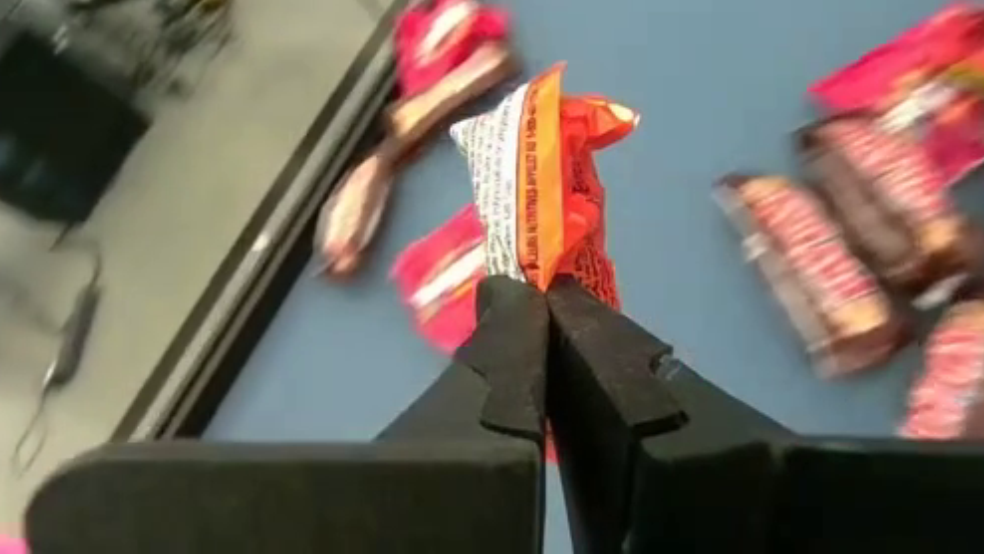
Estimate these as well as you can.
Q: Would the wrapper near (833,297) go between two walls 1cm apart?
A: no
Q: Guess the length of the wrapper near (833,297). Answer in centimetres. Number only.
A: 8.7
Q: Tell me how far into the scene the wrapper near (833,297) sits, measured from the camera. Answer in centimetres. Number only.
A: 24.4
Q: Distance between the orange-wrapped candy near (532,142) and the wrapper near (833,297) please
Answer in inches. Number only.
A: 7.3
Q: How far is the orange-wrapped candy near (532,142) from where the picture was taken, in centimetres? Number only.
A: 11.5
